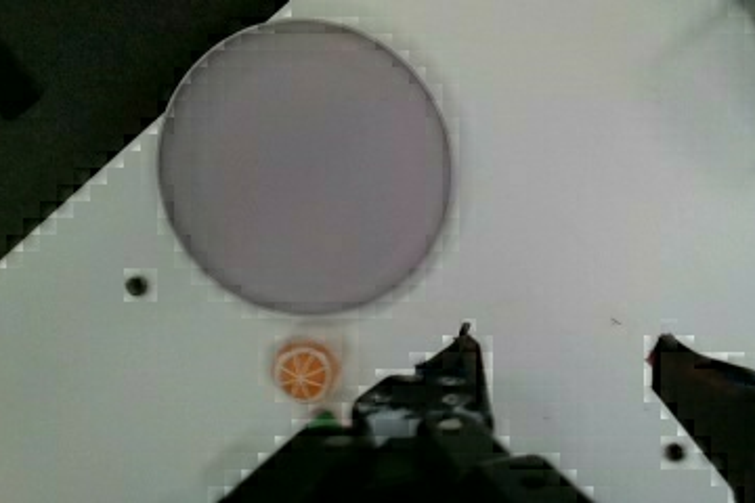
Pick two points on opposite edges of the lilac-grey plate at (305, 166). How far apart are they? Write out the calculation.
True size ≈ 24.3 cm
Edge pixels: (158, 166), (451, 166)
Apparent size = 451 - 158 = 293 px
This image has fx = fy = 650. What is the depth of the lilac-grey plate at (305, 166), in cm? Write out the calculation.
Distance = focal length · true size / apparent size = 650 · 24.3 / 293 = 53.9 cm
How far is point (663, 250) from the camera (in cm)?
56.2
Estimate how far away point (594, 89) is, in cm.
56.4
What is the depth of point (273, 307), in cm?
54.1
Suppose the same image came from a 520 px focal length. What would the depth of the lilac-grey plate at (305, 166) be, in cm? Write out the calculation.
Distance = focal length · true size / apparent size = 520 · 24.3 / 293 = 43.1 cm
